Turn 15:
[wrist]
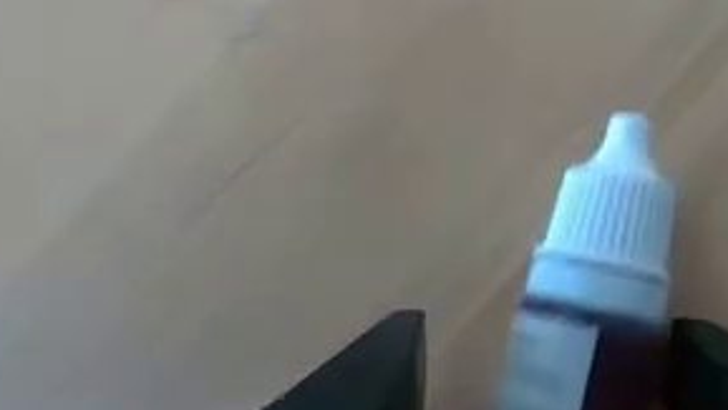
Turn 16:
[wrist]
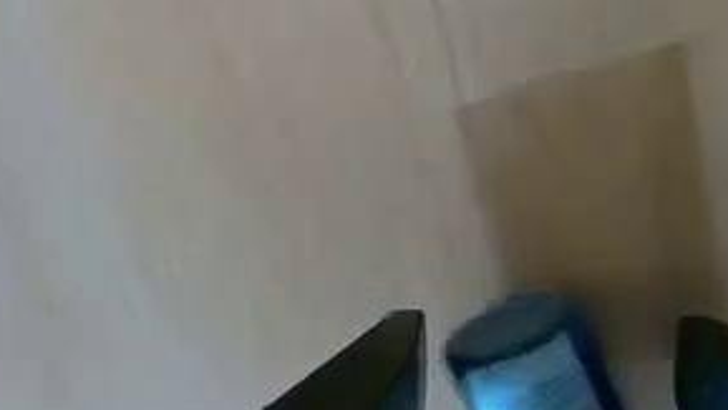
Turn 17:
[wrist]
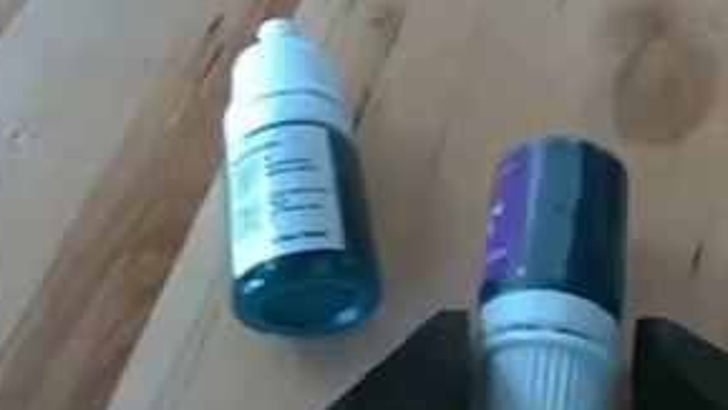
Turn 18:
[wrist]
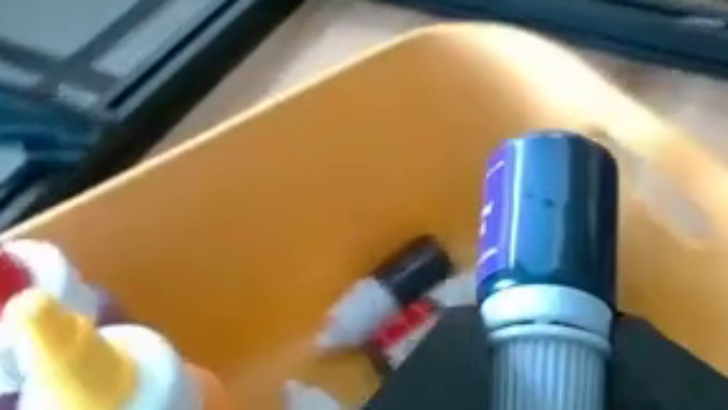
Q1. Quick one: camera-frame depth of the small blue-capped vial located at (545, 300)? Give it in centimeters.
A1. 9.5

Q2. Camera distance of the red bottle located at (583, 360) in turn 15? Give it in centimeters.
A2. 8.7

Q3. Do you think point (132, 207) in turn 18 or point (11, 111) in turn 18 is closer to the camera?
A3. point (132, 207) in turn 18

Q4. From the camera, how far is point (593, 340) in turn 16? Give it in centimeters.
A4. 10.6

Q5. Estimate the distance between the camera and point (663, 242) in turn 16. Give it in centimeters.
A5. 10.2

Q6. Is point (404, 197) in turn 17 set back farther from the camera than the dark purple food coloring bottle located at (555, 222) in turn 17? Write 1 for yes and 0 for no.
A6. 1

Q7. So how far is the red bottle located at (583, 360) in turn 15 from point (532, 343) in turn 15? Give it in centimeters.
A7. 0.6

